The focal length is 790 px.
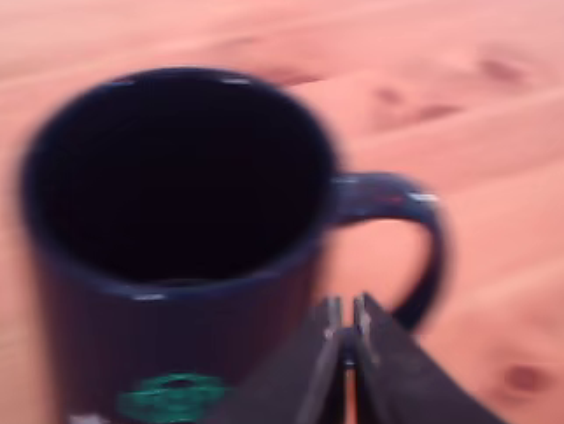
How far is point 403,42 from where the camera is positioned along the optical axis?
41.5 cm

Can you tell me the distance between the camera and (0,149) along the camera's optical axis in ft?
1.097

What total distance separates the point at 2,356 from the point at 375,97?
0.672 feet

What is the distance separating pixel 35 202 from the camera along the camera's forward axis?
201 millimetres

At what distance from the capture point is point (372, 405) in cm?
9.8

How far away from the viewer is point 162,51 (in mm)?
391

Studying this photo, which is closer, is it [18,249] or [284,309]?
[284,309]

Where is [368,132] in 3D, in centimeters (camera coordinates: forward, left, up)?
(36.1, -4.0, 3.7)

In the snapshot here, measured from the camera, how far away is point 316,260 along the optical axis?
0.187 meters

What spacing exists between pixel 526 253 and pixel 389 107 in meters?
0.100

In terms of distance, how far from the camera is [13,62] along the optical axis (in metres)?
0.376

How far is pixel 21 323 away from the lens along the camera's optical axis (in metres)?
0.276

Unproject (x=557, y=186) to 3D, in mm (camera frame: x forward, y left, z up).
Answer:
(346, -122, 11)

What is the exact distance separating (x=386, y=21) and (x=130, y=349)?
29.4 centimetres

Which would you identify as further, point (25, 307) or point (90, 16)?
point (90, 16)

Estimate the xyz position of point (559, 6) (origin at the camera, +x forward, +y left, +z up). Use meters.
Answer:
(0.456, -0.165, 0.122)

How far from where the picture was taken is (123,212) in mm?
246

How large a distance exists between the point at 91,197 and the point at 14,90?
15.5 cm

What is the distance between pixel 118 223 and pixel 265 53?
0.586 feet

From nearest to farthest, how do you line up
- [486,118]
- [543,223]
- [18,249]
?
[18,249] → [543,223] → [486,118]

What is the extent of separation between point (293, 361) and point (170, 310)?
0.235 feet

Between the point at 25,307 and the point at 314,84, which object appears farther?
the point at 314,84

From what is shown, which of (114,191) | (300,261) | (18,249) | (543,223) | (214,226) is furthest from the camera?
(543,223)
